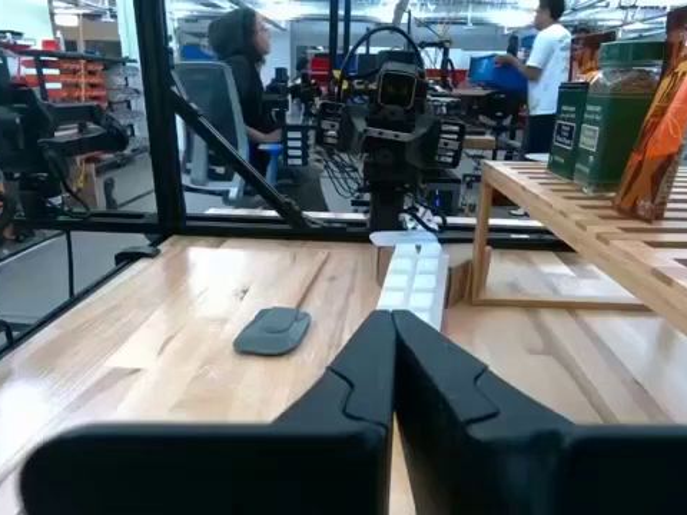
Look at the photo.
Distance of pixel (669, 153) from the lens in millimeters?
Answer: In this image, the depth of pixel (669, 153) is roughly 268 mm.
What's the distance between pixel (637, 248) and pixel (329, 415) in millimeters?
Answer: The real-world distance between pixel (637, 248) and pixel (329, 415) is approximately 232 mm.
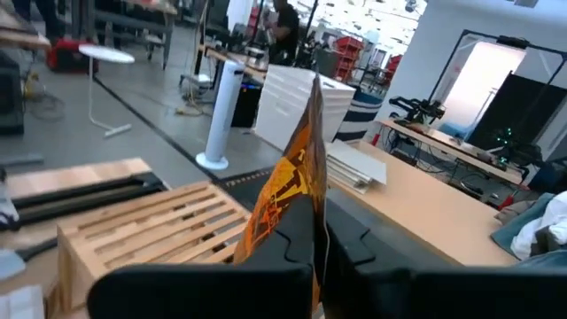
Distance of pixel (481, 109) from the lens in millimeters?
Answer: In this image, the depth of pixel (481, 109) is roughly 3160 mm.
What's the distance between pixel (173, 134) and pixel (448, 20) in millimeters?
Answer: The real-world distance between pixel (173, 134) and pixel (448, 20) is approximately 3443 mm.
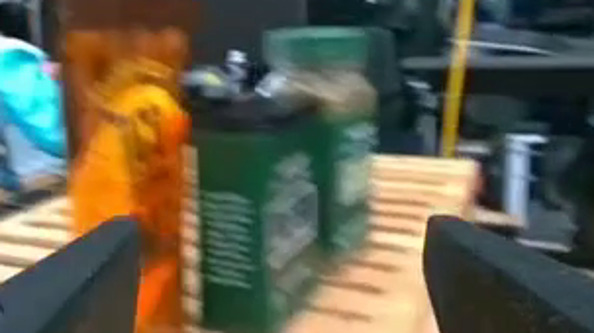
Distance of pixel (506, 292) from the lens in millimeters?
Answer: In this image, the depth of pixel (506, 292) is roughly 93 mm.
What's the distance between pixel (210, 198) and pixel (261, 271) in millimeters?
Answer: The real-world distance between pixel (210, 198) and pixel (261, 271) is approximately 33 mm.
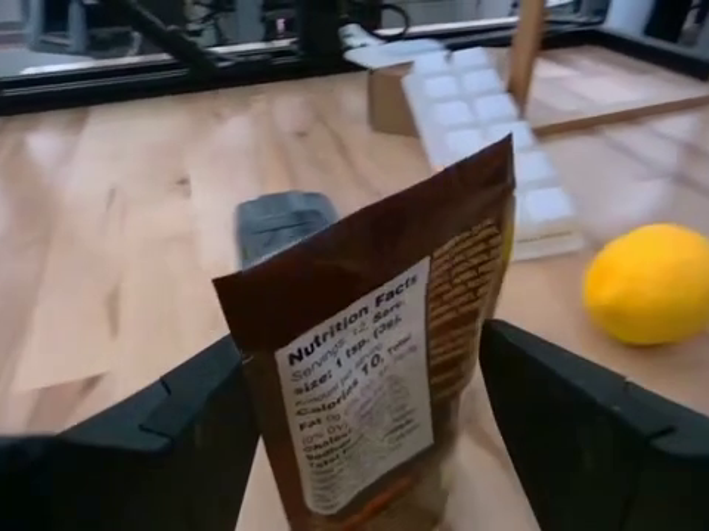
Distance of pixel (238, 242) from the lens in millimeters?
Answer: In this image, the depth of pixel (238, 242) is roughly 288 mm.
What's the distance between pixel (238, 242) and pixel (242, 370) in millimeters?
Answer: The real-world distance between pixel (238, 242) and pixel (242, 370) is approximately 218 mm.
